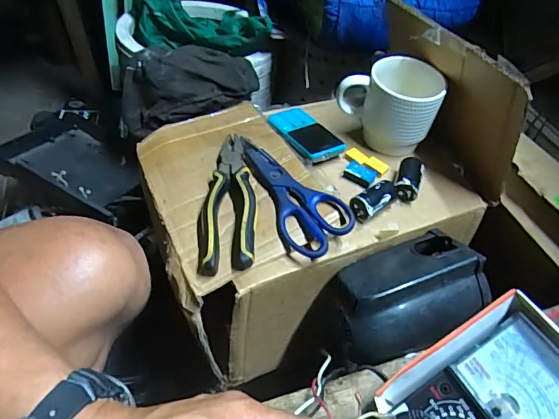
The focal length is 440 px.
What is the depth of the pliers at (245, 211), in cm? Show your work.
Edges: (233, 134), (233, 269)
Real span parallel to the image plane ≈ 15.0 cm
Span in the image = 269 - 134 = 135 px
Distance = focal length × real span / span in the image = 440 × 15.0 / 135 = 48.9 cm
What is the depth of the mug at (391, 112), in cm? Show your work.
Edges: (363, 140), (444, 77)
Real span parallel to the image plane ≈ 13.2 cm
Span in the image = √((444 - 363)² + (140 - 77)²) = 103 px
Distance = focal length × real span / span in the image = 440 × 13.2 / 103 = 56.4 cm
